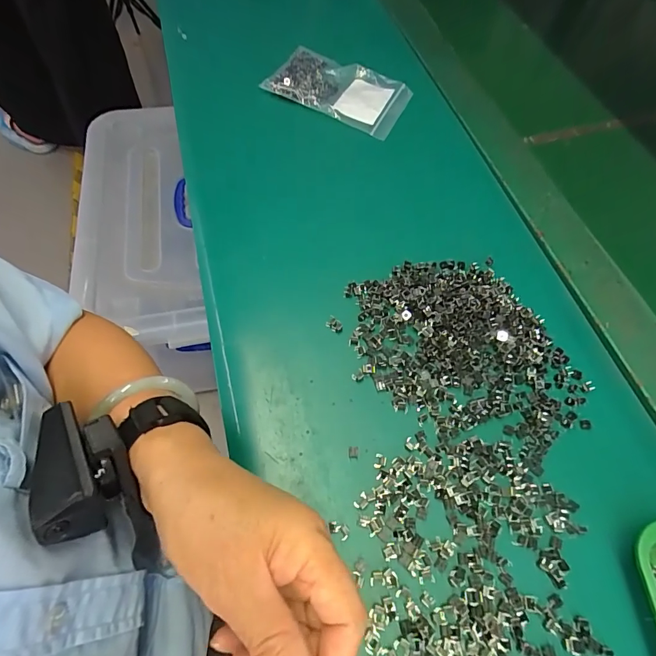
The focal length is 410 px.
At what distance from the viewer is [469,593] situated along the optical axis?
236mm

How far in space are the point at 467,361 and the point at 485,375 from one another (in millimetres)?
16

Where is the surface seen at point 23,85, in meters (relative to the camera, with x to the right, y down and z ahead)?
(-0.898, -0.718, 1.231)

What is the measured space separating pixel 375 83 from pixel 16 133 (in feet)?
5.321

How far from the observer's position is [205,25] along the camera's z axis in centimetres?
68.9

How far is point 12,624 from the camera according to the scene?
0.175m

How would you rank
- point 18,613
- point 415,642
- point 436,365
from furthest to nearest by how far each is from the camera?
point 436,365 > point 415,642 > point 18,613

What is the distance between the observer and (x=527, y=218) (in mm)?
380

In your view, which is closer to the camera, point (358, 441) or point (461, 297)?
point (358, 441)

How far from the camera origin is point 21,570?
0.181m

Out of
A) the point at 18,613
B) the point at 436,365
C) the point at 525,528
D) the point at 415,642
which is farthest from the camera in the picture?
the point at 436,365

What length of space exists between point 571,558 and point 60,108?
1624 mm

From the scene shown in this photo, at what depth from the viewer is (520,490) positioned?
264mm

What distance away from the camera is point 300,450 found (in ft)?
0.904

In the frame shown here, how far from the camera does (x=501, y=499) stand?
0.858 ft

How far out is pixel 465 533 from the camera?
0.826 feet

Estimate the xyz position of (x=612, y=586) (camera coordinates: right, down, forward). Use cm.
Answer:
(17.0, 15.5, 23.9)

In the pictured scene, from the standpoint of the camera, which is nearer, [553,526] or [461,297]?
[553,526]

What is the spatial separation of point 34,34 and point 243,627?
147.3 centimetres

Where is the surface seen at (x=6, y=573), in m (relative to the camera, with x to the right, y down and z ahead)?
(-0.136, 0.104, 0.176)

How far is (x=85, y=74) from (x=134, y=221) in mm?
591

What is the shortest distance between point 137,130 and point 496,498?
108.6cm

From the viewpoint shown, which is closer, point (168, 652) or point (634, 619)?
point (634, 619)
